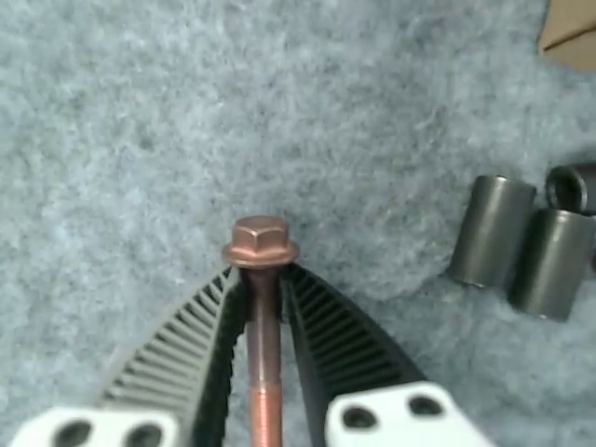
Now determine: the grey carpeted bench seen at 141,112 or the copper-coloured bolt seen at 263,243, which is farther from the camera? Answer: The grey carpeted bench, by depth.
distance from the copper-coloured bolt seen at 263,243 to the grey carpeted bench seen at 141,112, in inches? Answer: approx 2.5 inches
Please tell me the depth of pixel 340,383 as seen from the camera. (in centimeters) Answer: Close to 8.2 centimeters.
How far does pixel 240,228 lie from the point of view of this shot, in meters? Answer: Estimated at 0.110 meters.
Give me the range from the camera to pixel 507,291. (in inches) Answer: Its depth is about 5.5 inches.
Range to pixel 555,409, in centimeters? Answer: Approximately 14.3 centimeters.
